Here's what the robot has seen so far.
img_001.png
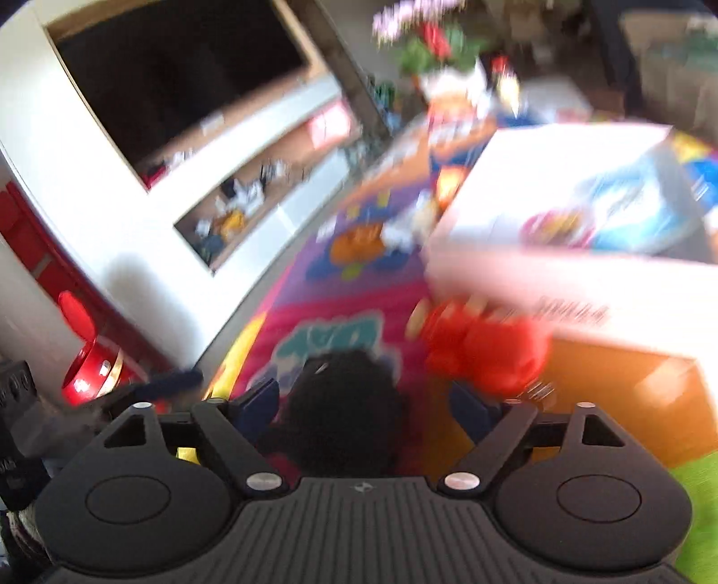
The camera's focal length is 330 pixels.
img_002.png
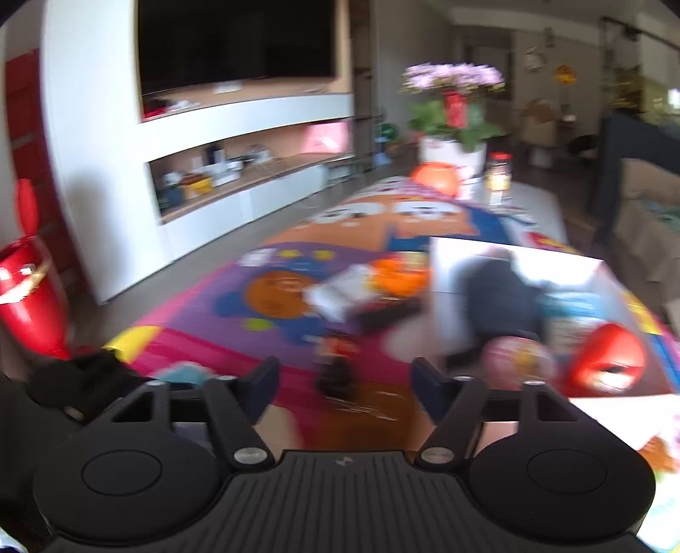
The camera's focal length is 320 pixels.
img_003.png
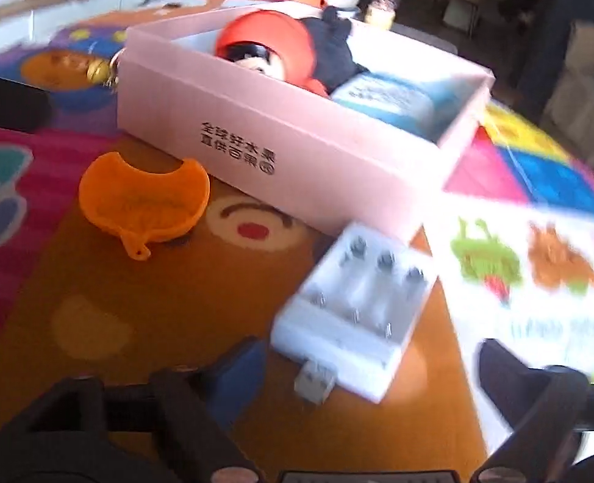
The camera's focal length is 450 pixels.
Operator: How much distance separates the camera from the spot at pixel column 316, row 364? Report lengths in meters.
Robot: 0.172
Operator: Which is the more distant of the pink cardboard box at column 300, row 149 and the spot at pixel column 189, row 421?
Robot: pink cardboard box at column 300, row 149
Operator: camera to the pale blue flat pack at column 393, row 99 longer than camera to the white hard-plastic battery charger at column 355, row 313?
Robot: Yes
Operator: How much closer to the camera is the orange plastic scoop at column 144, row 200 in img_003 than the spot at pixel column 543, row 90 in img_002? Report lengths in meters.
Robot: 3.573
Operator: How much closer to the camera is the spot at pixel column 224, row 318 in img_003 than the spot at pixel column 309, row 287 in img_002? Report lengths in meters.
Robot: 0.171
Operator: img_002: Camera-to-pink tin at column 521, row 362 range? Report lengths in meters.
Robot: 0.199
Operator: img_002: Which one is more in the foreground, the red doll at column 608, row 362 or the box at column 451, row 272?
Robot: red doll
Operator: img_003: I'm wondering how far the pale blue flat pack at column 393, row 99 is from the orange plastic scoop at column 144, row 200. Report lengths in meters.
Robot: 0.174
